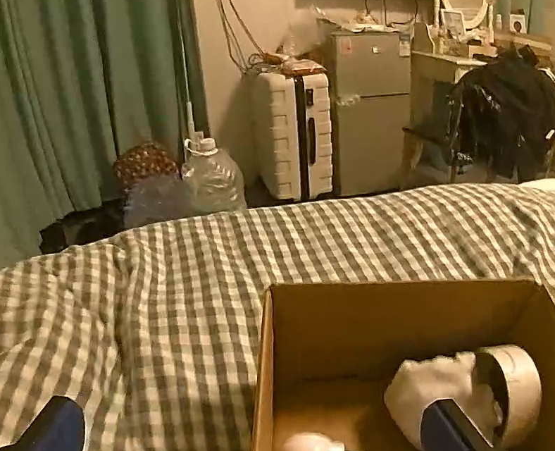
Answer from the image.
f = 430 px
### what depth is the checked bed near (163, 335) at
About 0.37m.

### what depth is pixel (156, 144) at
About 2.11m.

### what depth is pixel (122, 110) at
About 2.07m.

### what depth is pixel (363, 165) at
About 2.02m.

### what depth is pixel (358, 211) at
About 0.54m.

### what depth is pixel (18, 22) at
About 1.61m.

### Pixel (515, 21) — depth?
About 2.21m.

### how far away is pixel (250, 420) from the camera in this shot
About 0.31m.

